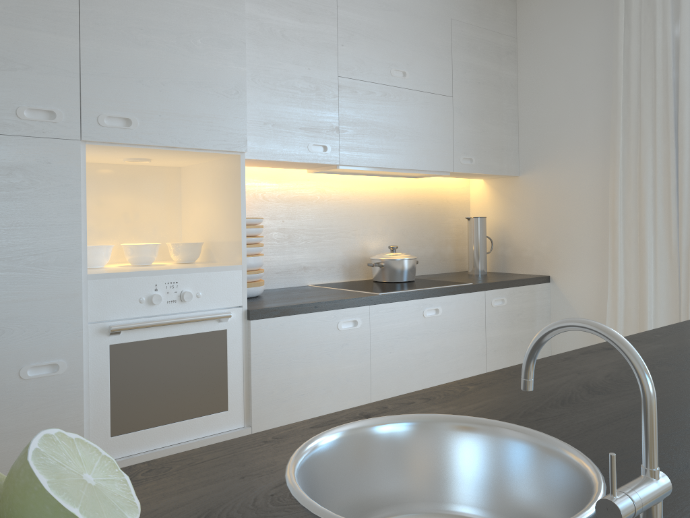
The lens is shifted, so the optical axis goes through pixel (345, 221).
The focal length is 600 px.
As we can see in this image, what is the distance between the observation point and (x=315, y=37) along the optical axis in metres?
2.73

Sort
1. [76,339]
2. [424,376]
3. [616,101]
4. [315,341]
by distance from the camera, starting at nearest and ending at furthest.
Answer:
1. [76,339]
2. [315,341]
3. [424,376]
4. [616,101]

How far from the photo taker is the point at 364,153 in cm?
290

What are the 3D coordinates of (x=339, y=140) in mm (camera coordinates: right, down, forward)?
(-27, -379, 2804)

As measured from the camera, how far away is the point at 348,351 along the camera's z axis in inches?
101

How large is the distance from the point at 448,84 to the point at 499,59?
0.51m

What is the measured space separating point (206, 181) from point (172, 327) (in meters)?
0.68

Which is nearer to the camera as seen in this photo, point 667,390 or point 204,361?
point 667,390

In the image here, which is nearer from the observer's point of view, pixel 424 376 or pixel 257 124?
pixel 257 124

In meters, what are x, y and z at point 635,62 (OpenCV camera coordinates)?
(1.49, -0.81, 3.05)

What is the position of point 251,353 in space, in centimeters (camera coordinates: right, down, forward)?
(-36, 50, 227)

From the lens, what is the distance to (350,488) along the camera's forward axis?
906mm

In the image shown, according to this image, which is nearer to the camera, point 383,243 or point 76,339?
point 76,339

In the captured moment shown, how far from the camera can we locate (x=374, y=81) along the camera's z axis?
2.94 metres

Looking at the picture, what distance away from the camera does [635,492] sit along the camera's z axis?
542 millimetres

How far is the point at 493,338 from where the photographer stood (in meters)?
3.18

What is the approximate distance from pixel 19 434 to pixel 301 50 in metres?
1.84

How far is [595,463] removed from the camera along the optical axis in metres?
0.78

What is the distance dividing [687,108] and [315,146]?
69.8 inches

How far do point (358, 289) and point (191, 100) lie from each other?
1.23m

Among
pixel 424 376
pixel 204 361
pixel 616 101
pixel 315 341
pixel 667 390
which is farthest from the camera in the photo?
pixel 616 101

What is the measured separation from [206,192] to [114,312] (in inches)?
27.7

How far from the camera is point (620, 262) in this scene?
3.10 meters
